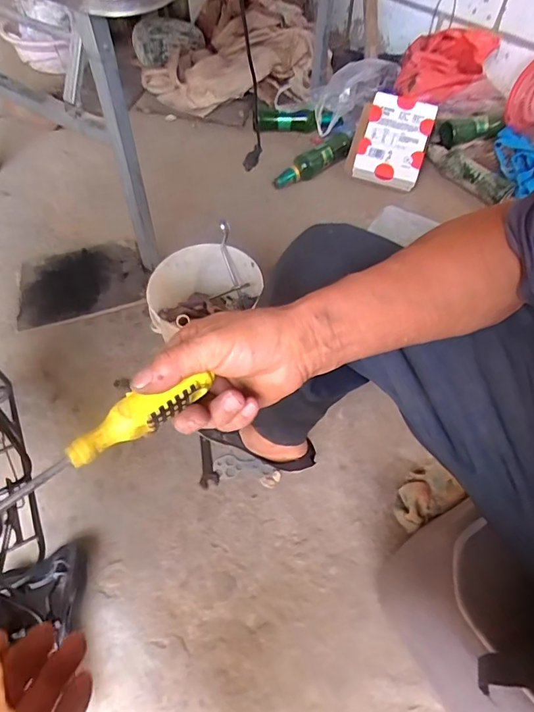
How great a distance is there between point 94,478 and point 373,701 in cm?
56.3

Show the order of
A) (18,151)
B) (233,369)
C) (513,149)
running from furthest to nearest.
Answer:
(18,151), (513,149), (233,369)

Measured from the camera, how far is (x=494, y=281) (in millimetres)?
362

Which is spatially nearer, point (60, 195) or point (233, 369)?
point (233, 369)

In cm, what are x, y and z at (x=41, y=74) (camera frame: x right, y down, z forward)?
(-73.0, -91.2, 146.0)

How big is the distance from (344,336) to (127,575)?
62.5cm

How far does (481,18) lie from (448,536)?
3.963 feet

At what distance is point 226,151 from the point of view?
1.294 m

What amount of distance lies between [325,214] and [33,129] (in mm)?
847

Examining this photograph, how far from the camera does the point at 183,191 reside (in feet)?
4.244

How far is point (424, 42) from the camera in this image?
1108 mm

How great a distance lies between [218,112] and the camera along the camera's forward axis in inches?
51.49

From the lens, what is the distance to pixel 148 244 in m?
1.001

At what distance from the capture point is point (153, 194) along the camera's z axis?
127.1 cm

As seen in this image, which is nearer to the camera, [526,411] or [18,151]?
[526,411]

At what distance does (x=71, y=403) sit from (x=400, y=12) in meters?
1.248

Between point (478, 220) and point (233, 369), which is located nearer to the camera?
point (233, 369)

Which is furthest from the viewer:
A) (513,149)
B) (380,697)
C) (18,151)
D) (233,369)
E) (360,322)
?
(18,151)

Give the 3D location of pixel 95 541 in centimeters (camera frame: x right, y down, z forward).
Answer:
(-28.8, 31.1, 75.7)

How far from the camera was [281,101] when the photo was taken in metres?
1.249

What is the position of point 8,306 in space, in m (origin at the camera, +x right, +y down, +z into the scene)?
(-0.576, -0.109, 1.002)

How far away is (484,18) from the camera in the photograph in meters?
1.088

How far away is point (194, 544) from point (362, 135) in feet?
3.370
